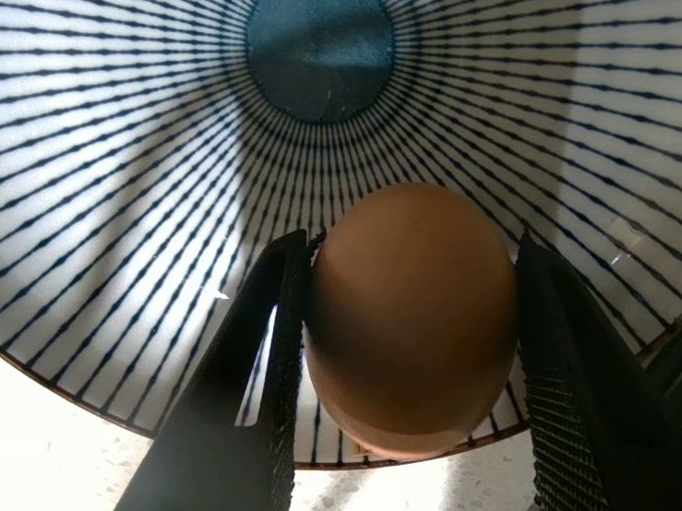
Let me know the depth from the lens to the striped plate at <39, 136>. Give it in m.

I'd say 0.122 meters.

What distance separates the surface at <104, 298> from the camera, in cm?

13.1 centimeters from the camera.

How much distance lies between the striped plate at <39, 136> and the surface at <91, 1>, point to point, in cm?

Straight line: 2.8 centimeters.

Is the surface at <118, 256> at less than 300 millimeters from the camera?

Yes

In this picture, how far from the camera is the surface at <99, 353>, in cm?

I'd say 13.1 centimeters.

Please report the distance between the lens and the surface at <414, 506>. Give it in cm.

18.4 centimeters.

